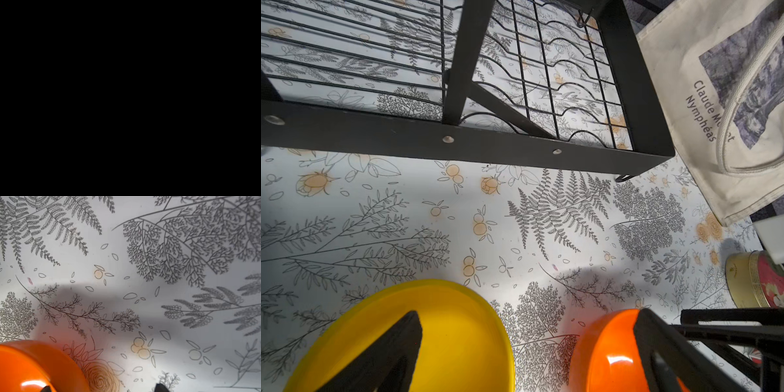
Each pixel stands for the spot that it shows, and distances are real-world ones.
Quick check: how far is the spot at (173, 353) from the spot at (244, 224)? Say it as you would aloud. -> Ninety-four millimetres.
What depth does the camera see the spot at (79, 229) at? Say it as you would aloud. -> One hundred thirty-eight millimetres.
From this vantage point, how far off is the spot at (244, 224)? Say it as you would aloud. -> One hundred twenty millimetres.
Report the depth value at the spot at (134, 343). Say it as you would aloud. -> One hundred thirty-eight millimetres.
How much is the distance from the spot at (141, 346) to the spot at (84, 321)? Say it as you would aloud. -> Fifty-four millimetres.
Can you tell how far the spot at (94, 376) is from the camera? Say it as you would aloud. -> One hundred forty-seven millimetres.
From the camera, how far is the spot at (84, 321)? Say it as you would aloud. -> One hundred forty-four millimetres.
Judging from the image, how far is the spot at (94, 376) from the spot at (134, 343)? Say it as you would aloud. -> Fifty millimetres.
